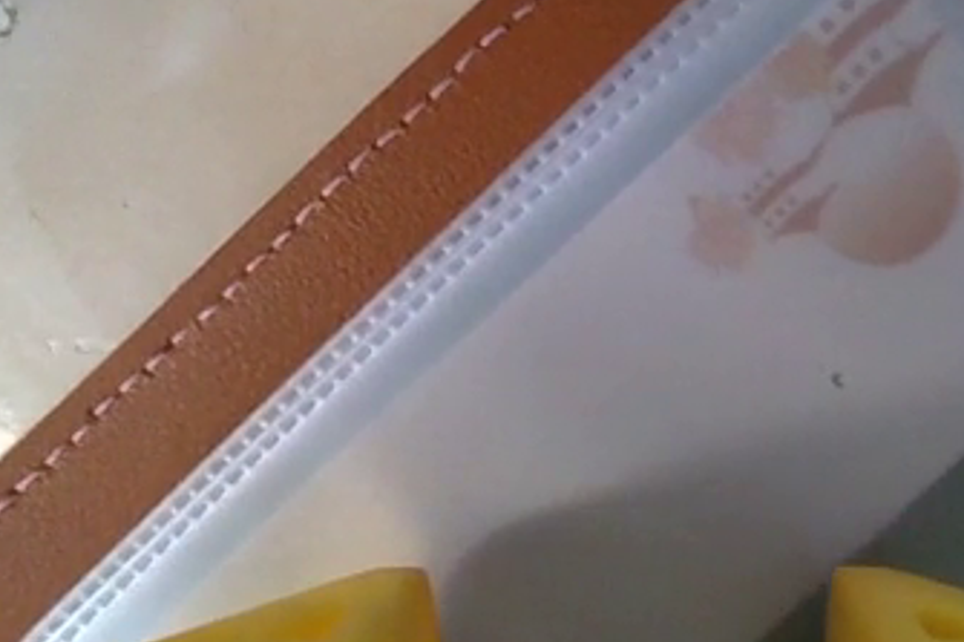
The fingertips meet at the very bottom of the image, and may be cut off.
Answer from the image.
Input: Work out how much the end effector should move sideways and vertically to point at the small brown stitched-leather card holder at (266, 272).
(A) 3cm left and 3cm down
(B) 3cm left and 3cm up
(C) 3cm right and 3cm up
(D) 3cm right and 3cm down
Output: (B) 3cm left and 3cm up
